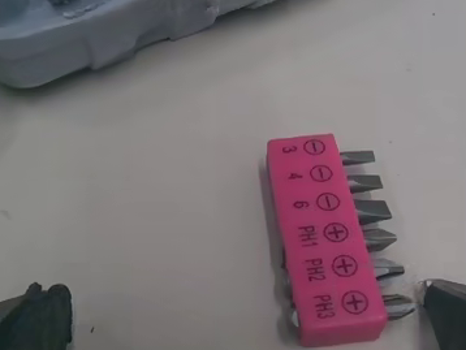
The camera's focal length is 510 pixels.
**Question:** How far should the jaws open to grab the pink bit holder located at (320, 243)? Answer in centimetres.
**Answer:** 1.6 cm

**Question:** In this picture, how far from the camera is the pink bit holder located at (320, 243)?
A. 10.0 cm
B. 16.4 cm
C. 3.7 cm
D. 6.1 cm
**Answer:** A. 10.0 cm

